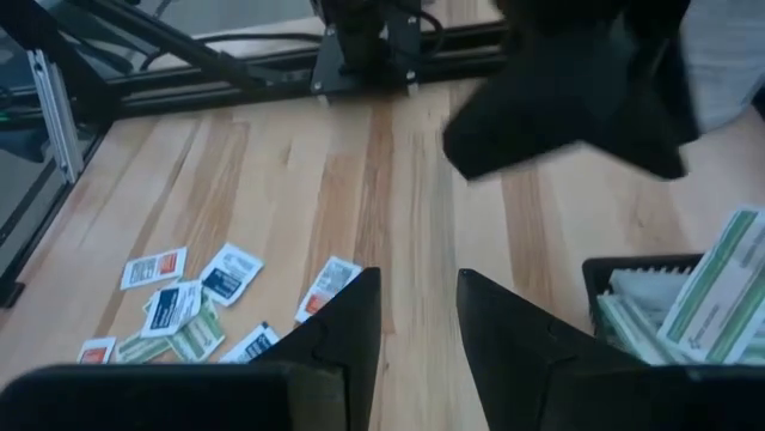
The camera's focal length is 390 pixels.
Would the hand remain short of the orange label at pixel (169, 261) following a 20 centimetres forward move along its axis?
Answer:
Yes
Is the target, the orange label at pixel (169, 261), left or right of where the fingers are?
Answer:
Left
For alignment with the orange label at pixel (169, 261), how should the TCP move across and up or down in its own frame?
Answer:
21.9 centimetres to the left, 11.7 centimetres down
